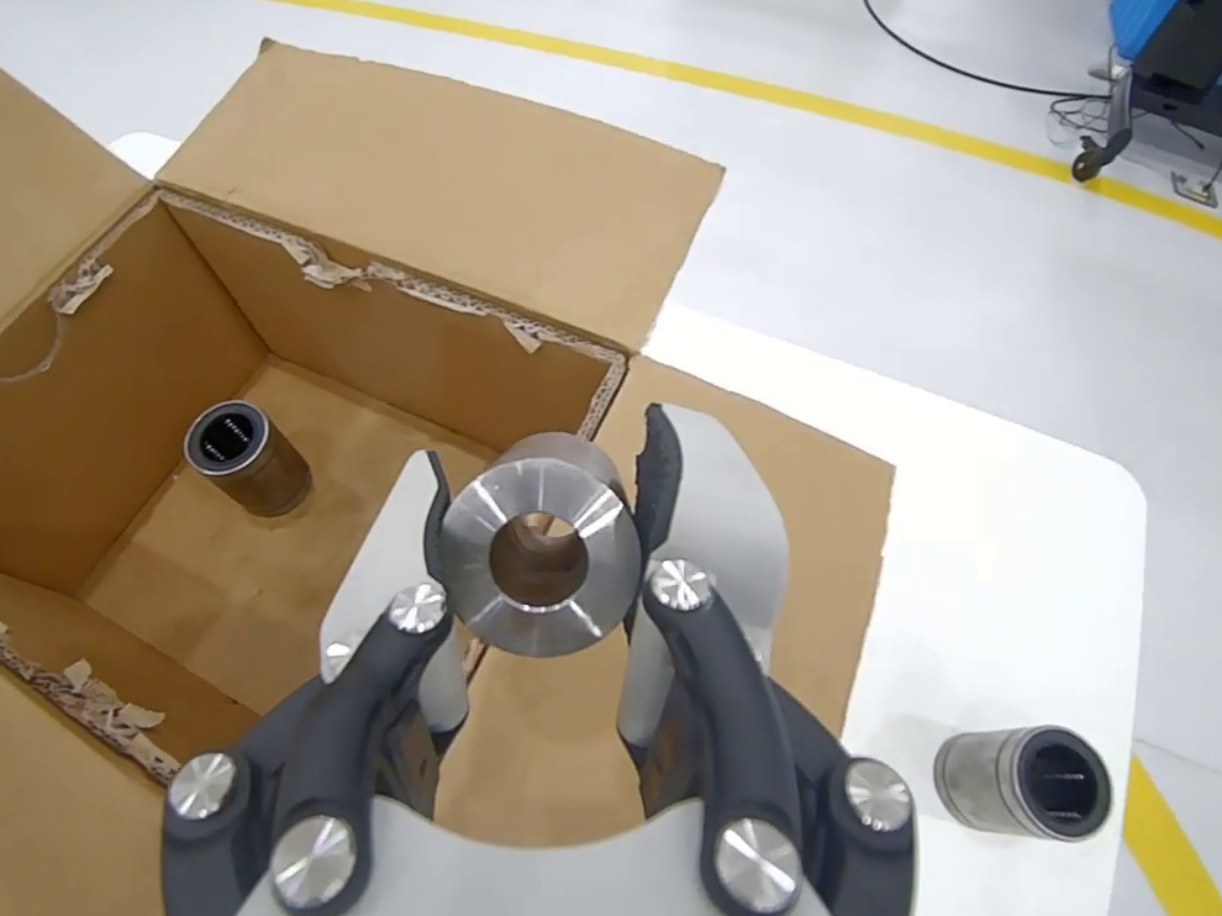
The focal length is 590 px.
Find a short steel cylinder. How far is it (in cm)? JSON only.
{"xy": [233, 442], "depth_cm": 37.4}
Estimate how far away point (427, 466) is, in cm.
10.9
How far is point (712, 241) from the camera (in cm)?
140.0
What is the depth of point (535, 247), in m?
0.286
